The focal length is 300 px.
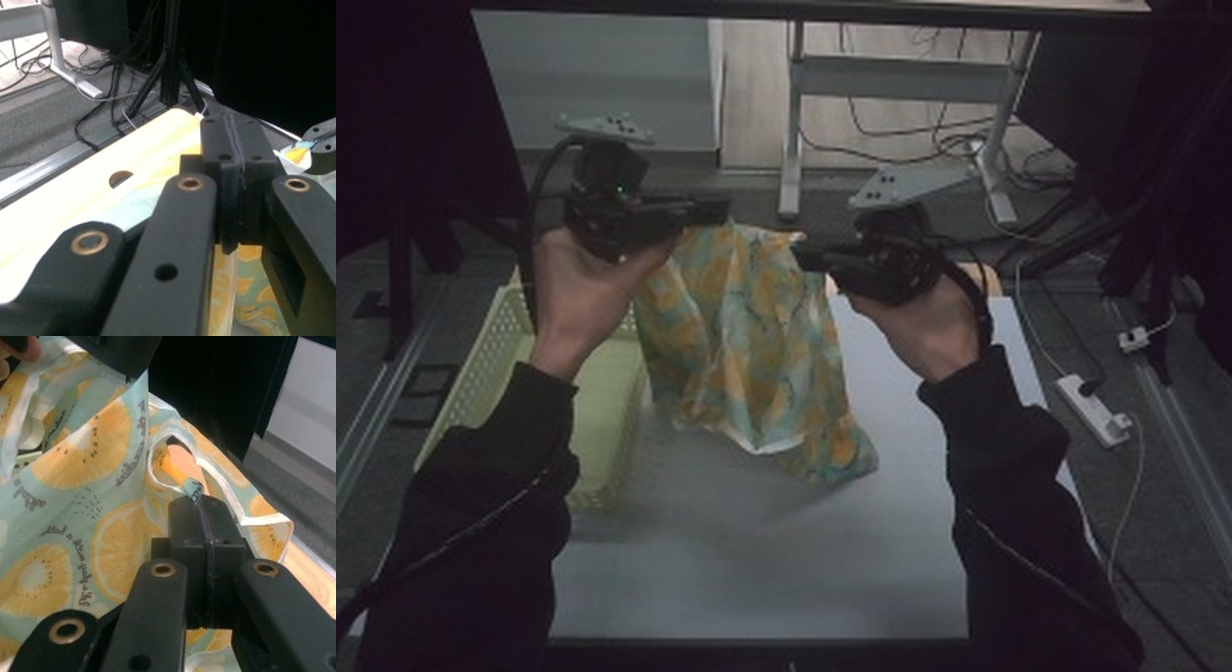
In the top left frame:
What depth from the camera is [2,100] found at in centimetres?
170.9

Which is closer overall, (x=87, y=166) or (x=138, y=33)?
(x=87, y=166)

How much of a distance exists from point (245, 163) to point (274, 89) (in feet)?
4.593

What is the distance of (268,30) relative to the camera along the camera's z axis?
124.2 centimetres

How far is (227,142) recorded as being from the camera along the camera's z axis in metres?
0.099

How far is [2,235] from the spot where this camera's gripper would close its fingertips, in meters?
0.457

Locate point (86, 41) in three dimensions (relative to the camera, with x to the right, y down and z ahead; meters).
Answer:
(-0.479, -0.755, 1.878)

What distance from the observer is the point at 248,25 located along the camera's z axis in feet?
4.240

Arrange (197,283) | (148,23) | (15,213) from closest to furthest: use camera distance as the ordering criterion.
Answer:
1. (197,283)
2. (15,213)
3. (148,23)

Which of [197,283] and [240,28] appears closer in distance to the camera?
[197,283]

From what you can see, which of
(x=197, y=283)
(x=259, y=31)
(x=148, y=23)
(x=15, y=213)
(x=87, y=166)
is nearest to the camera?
(x=197, y=283)

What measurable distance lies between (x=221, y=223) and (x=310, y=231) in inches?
1.24

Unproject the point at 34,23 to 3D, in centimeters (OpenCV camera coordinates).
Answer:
(-68.3, -75.1, 166.3)

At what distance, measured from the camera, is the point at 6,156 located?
56.63 inches

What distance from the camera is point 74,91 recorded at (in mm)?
1829

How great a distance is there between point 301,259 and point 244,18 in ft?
4.706

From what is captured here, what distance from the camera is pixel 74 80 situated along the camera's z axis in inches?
72.46

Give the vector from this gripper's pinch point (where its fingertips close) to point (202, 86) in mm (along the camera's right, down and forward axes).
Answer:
(178, -454, 1588)

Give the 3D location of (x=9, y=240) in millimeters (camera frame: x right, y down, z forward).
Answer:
(-226, 104, 466)

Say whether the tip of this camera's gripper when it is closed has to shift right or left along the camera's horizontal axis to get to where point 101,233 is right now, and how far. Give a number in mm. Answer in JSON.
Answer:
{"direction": "left", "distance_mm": 32}

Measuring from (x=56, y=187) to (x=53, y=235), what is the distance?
0.316 ft

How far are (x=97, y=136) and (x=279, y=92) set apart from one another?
0.905 meters

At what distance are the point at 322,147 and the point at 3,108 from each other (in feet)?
5.869

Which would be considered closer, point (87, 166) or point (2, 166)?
point (87, 166)

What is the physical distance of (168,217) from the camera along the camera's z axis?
2.71 inches

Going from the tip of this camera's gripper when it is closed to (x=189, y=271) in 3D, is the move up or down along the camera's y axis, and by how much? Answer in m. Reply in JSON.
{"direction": "down", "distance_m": 0.023}

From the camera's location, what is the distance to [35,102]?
172.0cm
